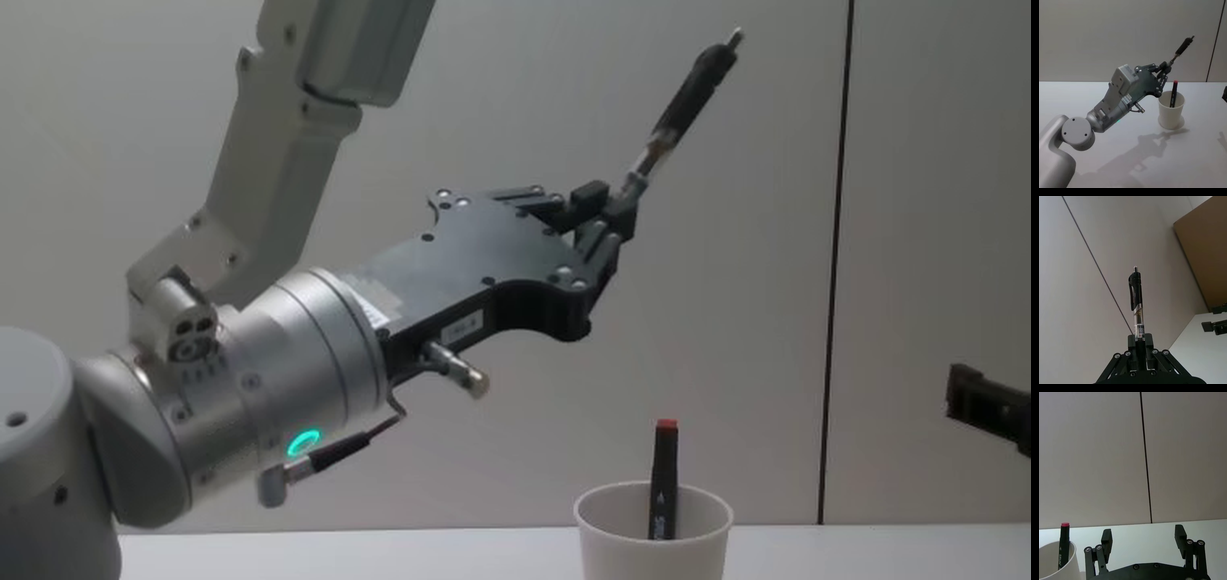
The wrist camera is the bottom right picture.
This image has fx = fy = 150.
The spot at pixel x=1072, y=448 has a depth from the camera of 0.438 m.
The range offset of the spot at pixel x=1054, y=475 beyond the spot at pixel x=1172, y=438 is 0.079 m.
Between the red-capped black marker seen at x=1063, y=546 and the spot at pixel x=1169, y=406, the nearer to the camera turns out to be the red-capped black marker seen at x=1063, y=546.
